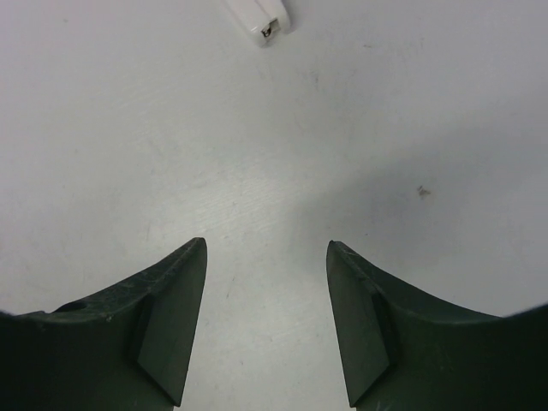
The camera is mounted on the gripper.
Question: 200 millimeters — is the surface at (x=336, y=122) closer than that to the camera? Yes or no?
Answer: No

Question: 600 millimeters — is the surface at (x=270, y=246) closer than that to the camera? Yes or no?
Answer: Yes

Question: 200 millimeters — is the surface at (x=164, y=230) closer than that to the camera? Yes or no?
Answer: No

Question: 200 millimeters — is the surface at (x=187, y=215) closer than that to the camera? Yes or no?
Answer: No

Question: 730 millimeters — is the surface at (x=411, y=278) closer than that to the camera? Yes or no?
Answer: Yes

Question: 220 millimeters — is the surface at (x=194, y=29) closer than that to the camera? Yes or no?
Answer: No

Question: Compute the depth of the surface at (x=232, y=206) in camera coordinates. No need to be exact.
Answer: 324 millimeters

